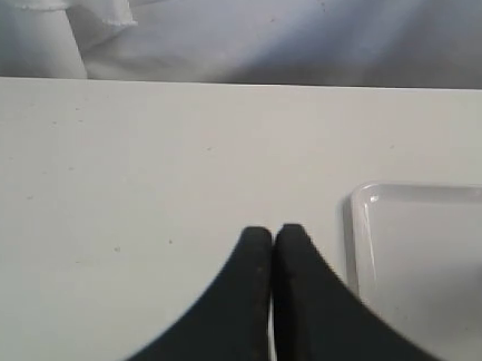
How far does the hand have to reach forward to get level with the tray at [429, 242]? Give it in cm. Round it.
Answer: 29 centimetres
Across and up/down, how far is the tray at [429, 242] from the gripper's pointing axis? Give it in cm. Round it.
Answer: 13 centimetres right, then 16 centimetres down
